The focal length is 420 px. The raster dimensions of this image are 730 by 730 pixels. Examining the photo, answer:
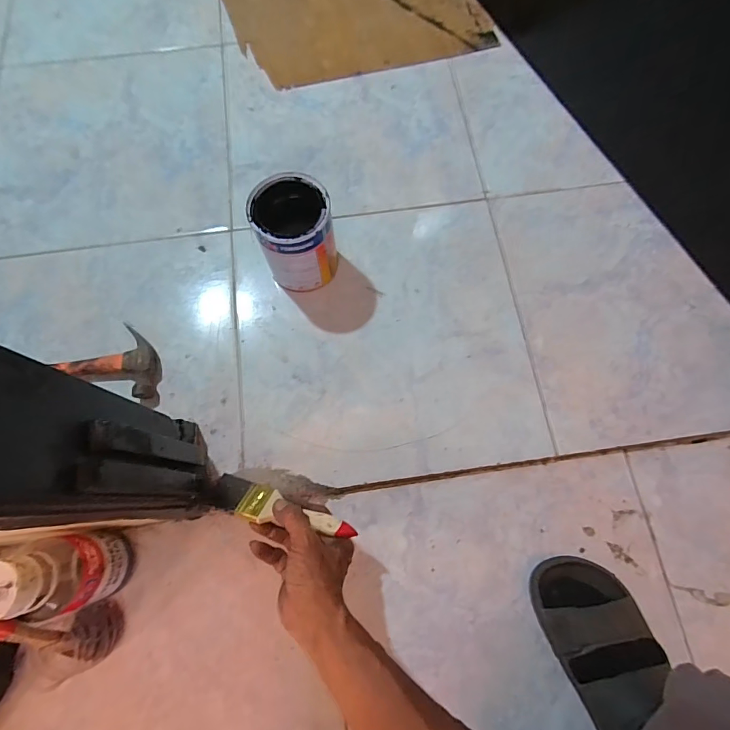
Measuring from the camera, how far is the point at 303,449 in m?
0.543

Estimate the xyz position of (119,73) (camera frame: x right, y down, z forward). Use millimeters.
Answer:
(-417, -497, 722)

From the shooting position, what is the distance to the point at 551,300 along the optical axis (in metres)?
0.604

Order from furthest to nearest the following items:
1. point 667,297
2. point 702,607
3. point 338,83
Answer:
1. point 338,83
2. point 667,297
3. point 702,607

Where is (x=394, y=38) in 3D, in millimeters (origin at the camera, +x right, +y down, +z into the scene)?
(54, -591, 768)

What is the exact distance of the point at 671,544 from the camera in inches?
20.31

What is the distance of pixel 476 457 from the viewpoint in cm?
54.0

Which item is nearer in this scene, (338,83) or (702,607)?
(702,607)

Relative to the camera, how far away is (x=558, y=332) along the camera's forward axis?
1.934 feet

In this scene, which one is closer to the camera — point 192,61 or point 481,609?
point 481,609

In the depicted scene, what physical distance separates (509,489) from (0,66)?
1.075 m

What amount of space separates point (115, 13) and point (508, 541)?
109.7 centimetres

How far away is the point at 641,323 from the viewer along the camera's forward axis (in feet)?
1.931

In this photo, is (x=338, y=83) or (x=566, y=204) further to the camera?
(x=338, y=83)

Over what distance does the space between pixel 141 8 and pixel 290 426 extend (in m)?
0.838

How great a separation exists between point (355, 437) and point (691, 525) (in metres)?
0.428

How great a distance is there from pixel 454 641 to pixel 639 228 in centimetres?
63.1

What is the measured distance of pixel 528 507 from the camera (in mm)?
531

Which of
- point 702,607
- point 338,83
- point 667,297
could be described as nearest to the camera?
point 702,607

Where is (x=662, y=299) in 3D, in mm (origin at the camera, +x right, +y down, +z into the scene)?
(422, -93, 602)

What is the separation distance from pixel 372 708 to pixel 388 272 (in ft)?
1.633

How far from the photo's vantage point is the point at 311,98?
0.708m

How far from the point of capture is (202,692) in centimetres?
47.0
